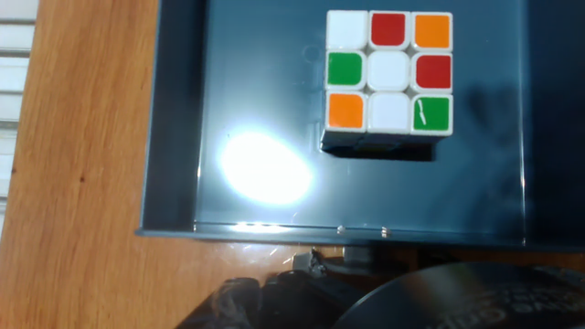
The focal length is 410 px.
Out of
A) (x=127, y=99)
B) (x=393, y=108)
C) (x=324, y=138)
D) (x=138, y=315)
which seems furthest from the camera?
(x=127, y=99)

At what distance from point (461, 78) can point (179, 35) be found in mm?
157

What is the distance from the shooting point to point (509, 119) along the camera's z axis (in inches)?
9.22

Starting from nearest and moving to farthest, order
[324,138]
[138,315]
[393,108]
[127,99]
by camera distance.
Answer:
[393,108], [324,138], [138,315], [127,99]

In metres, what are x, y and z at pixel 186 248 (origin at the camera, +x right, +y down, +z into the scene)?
(-0.062, 0.045, 0.229)

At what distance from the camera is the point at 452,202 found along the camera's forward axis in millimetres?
228

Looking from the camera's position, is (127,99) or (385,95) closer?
(385,95)

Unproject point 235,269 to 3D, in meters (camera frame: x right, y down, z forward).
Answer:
(-0.035, 0.056, 0.227)

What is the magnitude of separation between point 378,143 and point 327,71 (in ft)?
0.161

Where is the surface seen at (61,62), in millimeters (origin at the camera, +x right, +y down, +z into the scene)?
(-142, -63, 249)

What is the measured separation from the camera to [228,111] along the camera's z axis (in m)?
0.240

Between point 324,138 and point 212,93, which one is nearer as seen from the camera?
point 324,138

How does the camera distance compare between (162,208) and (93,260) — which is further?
(93,260)

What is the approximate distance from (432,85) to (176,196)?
13.2 cm

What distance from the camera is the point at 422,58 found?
0.589 feet

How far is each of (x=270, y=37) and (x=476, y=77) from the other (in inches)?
4.81

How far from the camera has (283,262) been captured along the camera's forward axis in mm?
227

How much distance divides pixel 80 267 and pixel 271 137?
127mm

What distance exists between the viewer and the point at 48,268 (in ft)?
0.753

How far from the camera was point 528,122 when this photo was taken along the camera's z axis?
0.230 meters

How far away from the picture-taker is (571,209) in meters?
0.194

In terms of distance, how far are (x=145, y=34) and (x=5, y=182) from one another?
0.118m

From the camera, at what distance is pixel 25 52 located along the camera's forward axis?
25.3 centimetres
